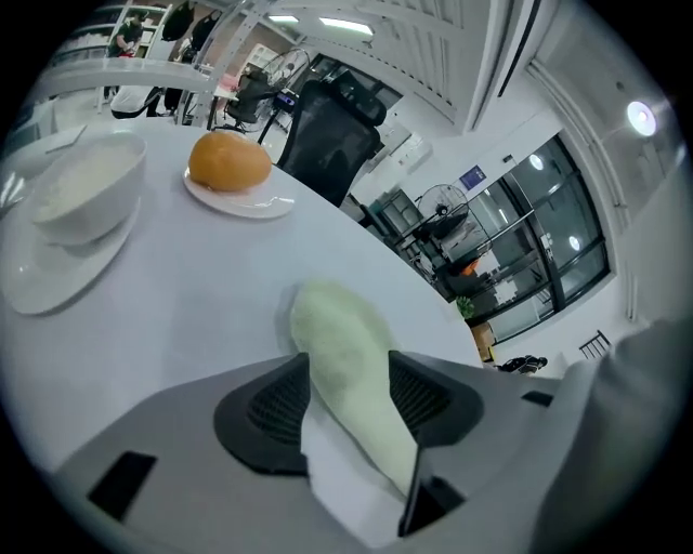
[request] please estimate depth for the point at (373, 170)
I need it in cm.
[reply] 259.2
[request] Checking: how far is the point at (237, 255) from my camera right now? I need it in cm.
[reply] 13.1
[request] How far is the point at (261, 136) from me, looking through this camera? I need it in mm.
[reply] 988
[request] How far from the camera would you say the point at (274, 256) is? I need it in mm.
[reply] 158
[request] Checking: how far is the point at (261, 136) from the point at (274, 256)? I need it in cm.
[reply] 151.3
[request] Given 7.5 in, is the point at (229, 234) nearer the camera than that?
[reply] yes
